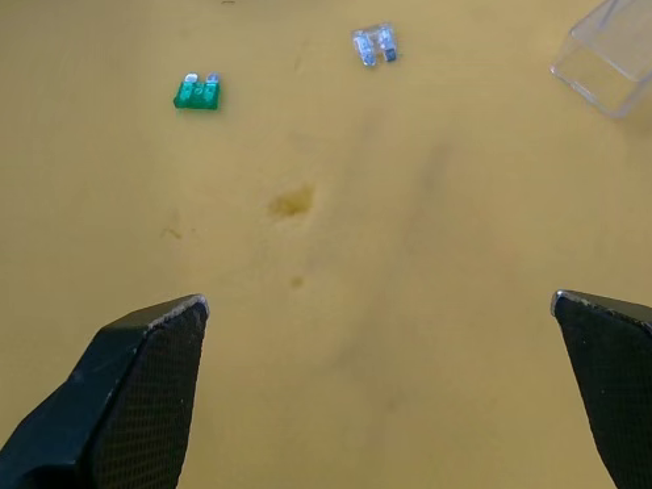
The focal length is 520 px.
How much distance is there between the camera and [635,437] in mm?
73

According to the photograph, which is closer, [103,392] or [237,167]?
[103,392]

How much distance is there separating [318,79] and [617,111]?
13.2 centimetres

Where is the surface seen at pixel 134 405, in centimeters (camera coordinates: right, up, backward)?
(-2.5, -2.1, -6.7)

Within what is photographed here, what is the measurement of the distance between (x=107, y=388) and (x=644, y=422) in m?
0.076

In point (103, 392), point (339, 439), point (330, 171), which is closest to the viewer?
point (103, 392)

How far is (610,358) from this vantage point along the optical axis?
0.265 feet

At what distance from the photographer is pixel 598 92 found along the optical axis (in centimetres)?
22.2

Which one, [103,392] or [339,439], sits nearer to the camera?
[103,392]

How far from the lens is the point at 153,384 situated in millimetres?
73

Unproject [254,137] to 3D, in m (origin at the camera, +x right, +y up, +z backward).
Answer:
(-0.031, 0.046, -0.222)

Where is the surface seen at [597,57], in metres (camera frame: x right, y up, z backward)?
(0.123, 0.085, -0.228)

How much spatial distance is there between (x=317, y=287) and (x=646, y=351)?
131 millimetres

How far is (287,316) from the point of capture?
188mm

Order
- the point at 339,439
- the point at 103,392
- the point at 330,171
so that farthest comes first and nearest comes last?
1. the point at 330,171
2. the point at 339,439
3. the point at 103,392

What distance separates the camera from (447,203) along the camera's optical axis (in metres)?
0.204

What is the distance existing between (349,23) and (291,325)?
151 mm

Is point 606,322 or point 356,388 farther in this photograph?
point 356,388

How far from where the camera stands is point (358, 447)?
16.1 cm

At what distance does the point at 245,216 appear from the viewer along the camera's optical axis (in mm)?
207

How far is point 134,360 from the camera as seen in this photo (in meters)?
0.069

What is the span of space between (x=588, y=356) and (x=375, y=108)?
0.526ft

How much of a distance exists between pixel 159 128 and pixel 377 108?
9.6cm
